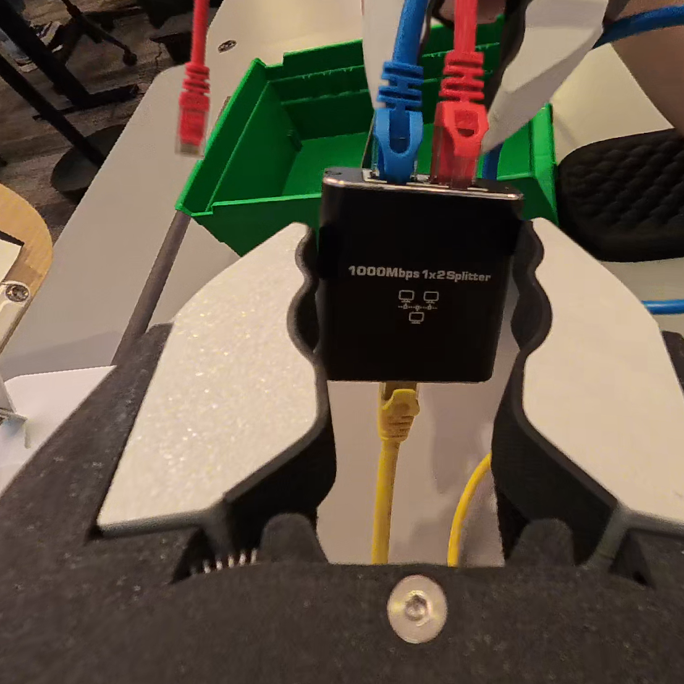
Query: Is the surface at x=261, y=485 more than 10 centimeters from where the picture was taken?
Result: No
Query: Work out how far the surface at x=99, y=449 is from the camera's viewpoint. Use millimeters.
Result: 78 millimeters
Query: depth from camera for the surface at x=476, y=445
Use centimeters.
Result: 33.7 centimeters
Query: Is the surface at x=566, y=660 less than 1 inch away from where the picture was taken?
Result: No
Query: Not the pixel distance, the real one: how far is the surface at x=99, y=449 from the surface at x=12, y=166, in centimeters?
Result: 284.7 centimeters
